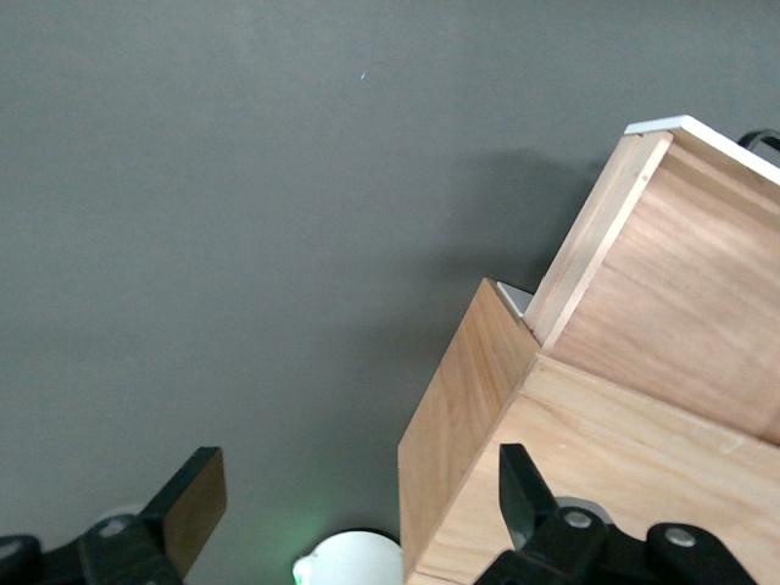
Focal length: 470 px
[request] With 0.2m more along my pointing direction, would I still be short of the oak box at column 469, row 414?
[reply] Yes
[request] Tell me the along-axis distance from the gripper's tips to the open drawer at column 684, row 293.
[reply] Around 27.7cm forward.
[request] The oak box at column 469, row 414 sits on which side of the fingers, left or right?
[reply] Right, as far as I can tell.
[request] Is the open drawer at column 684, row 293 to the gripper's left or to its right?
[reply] The answer is right.
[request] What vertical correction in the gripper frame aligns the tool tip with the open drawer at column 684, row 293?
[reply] The gripper should go 4.2cm up.
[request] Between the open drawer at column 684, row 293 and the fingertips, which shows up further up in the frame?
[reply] In the frame, the open drawer at column 684, row 293 appears further up.
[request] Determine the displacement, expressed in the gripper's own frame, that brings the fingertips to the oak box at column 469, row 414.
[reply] The gripper should go 7.9cm right, 6.8cm down and 26.3cm forward.
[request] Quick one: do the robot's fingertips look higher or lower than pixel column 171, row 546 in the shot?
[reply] In the shot, the robot's fingertips appear higher than pixel column 171, row 546.
